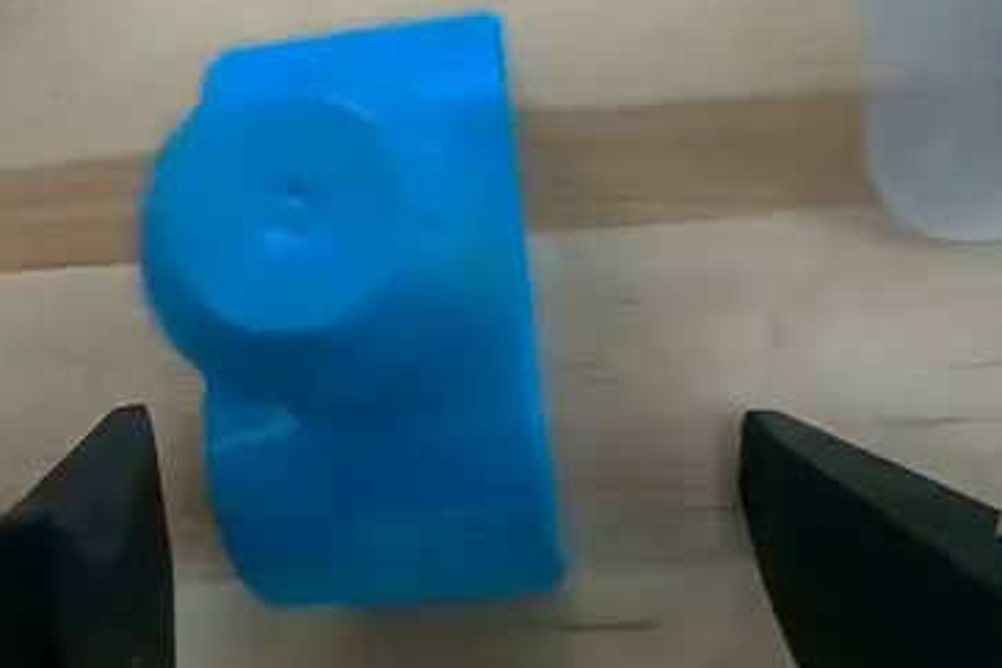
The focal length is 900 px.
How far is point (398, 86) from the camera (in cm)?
8.6
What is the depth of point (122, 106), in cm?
13.5
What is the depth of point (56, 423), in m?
0.127
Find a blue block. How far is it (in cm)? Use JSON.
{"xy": [332, 227], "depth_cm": 7.2}
